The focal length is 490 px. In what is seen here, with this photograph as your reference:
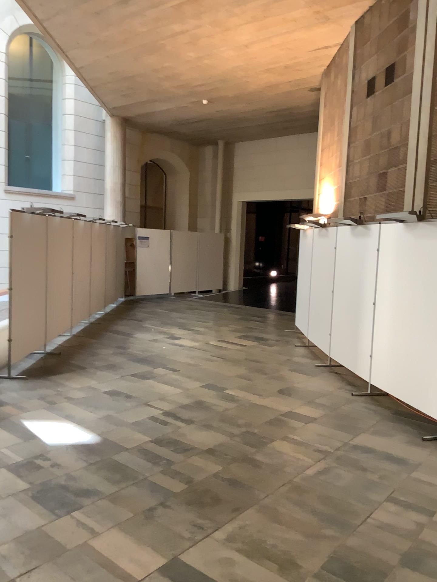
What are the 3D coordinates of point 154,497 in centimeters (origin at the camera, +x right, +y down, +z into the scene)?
(-40, 137, 314)

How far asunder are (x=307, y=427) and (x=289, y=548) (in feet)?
5.83

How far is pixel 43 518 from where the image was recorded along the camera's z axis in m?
2.87

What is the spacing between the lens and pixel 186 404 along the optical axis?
4.85 m

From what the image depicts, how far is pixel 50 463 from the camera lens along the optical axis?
354 centimetres

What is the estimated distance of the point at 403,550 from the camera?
2.71 metres

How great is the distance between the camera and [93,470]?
347cm

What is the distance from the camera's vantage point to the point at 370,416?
478cm

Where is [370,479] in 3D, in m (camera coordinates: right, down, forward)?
(1.10, 1.40, 3.50)

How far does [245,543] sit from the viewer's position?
273 cm

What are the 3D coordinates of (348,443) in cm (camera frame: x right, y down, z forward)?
(110, 134, 411)

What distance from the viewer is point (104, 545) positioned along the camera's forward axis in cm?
265

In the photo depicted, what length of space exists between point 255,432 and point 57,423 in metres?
1.74

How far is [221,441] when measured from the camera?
13.3 feet
